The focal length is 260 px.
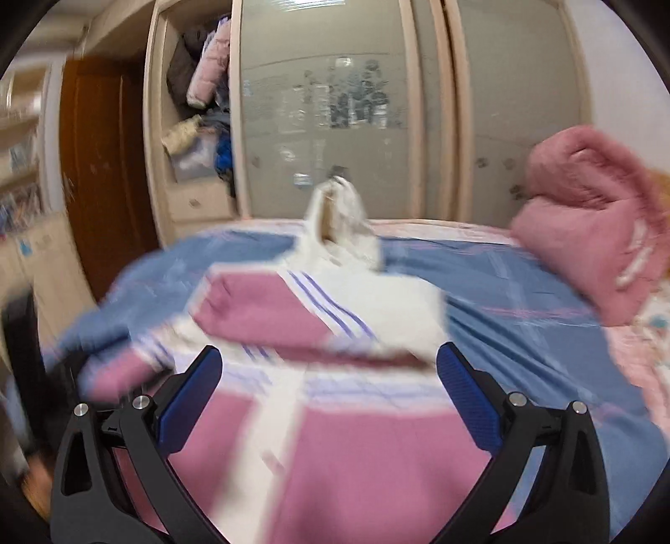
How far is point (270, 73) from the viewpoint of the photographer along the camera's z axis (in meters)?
0.821

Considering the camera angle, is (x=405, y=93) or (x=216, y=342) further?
(x=405, y=93)

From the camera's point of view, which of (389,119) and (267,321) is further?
(389,119)

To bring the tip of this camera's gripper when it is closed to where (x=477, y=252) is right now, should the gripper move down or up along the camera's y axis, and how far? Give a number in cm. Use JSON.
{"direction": "up", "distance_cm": 9.7}

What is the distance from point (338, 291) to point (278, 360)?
0.141 m

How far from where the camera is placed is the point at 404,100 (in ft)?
2.681

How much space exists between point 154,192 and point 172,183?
0.122 metres

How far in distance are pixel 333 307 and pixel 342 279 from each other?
77mm

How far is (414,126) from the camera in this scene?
0.855m

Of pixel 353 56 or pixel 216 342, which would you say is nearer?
pixel 216 342

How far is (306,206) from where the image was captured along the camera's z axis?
1083 mm

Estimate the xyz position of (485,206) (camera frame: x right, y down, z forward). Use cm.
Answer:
(66.4, -28.7, 95.3)

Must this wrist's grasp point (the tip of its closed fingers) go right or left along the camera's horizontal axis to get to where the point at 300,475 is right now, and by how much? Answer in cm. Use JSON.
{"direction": "left", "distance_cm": 3.1}

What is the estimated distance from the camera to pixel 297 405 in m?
0.273

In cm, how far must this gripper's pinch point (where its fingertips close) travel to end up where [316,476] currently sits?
16.4

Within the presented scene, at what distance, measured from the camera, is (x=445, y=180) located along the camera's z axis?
955 mm

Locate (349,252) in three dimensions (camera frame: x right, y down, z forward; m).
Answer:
(0.037, -0.042, 0.539)

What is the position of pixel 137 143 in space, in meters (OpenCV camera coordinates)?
(-1.689, -1.119, 1.550)

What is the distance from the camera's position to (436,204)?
39.98 inches

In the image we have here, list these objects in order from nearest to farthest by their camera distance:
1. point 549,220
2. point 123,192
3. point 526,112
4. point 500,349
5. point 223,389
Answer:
1. point 223,389
2. point 500,349
3. point 549,220
4. point 526,112
5. point 123,192

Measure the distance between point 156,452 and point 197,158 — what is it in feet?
4.524

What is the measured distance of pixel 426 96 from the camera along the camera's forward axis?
80.7cm

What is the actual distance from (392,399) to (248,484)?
0.612 feet

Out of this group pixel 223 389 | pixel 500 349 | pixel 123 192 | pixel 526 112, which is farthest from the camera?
pixel 123 192

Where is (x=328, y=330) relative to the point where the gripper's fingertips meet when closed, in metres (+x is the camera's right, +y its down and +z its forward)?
(-0.005, 0.038, 0.200)

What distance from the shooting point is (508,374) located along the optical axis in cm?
28.6

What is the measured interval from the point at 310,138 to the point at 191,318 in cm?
85.3
